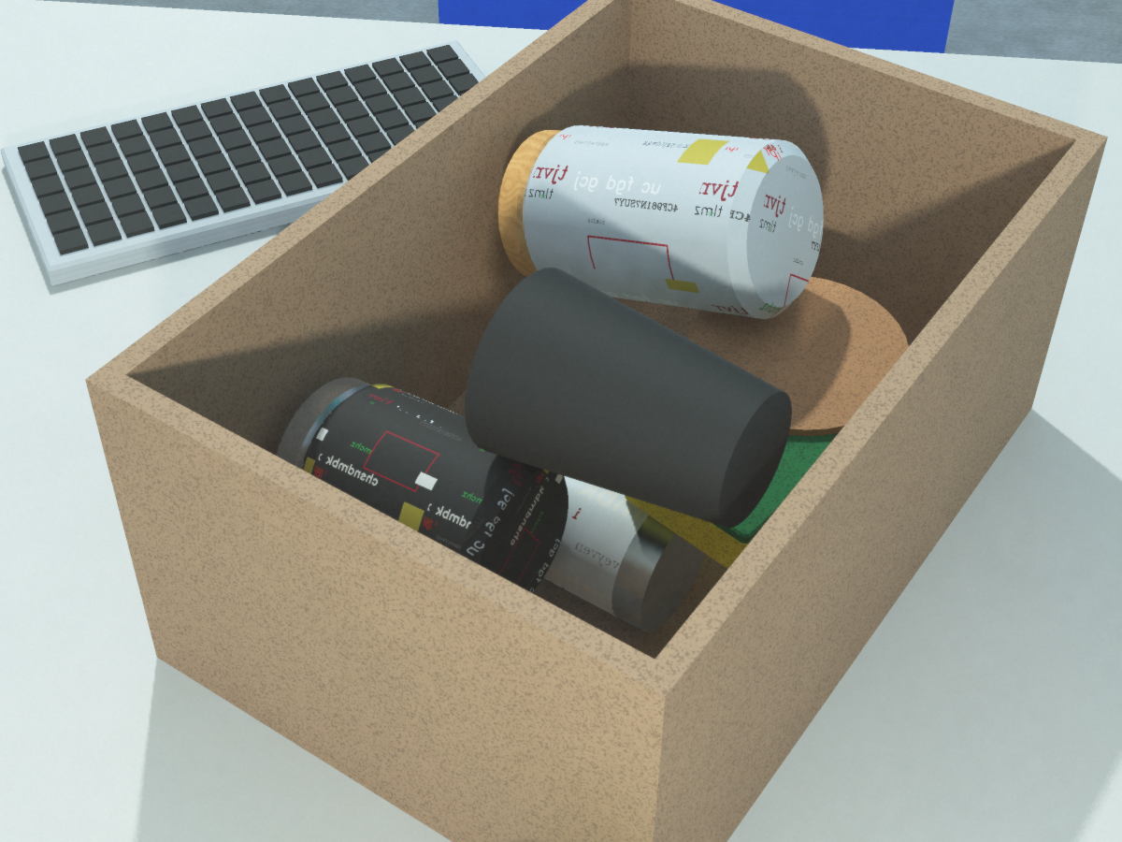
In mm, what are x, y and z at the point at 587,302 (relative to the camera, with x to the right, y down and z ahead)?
(10, -46, 648)

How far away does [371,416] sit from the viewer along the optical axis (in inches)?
27.99

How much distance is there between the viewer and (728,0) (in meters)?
2.084

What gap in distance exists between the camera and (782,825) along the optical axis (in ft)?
2.275

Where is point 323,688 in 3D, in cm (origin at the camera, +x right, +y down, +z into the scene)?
(-9.5, 10.7, 67.2)

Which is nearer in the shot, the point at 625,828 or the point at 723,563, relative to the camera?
the point at 625,828

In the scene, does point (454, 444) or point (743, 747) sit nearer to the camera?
point (743, 747)

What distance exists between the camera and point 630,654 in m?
0.543

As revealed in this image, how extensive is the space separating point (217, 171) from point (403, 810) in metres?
0.453

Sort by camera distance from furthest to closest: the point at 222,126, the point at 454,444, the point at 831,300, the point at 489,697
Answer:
the point at 222,126
the point at 831,300
the point at 454,444
the point at 489,697

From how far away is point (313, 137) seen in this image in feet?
3.343

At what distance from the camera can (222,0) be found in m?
2.449

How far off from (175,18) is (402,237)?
1.552ft

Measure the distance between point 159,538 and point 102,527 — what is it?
0.144 meters

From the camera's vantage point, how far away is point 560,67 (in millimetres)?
824

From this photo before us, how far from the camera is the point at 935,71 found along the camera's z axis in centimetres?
110.9

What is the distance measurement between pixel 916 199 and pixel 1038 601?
20.4 centimetres
